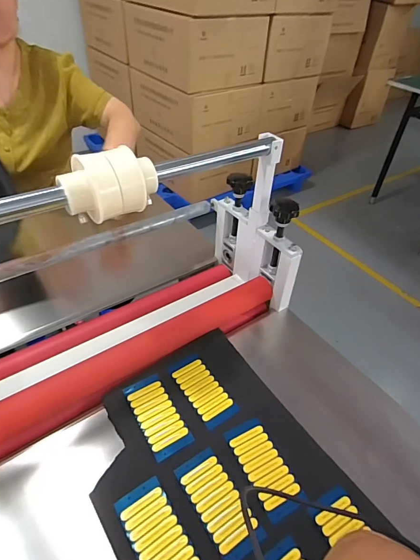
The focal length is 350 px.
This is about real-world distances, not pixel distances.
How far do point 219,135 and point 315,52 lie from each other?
76.6 cm

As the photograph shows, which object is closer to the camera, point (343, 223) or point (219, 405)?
point (219, 405)

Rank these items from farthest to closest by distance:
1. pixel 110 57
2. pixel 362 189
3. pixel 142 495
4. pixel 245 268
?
pixel 362 189 > pixel 110 57 > pixel 245 268 > pixel 142 495

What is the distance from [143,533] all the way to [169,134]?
6.575ft

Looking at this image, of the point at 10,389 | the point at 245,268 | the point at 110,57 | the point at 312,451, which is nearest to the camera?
the point at 312,451

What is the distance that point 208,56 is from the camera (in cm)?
164.1

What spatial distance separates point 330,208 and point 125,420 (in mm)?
2395

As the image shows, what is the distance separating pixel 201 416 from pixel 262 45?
6.360ft

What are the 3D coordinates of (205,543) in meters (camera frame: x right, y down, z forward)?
(-0.005, 0.300, 0.391)

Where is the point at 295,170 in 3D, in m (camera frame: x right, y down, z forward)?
(0.616, -0.787, 2.490)

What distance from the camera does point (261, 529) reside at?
399 mm

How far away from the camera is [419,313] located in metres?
1.68

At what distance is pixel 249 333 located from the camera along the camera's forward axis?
0.77 meters

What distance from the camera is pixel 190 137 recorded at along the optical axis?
1.91 m

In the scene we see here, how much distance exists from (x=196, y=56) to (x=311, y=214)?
1395 mm

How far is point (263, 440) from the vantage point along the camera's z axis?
1.561ft

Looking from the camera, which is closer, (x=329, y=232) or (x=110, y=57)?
(x=110, y=57)

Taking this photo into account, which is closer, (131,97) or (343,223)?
(131,97)

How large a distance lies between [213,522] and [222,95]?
1.89m

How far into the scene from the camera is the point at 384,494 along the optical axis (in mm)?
439

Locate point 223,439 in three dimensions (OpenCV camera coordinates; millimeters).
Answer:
(19, 220, 477)

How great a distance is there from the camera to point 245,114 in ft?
6.56

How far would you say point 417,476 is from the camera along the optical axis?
457 mm
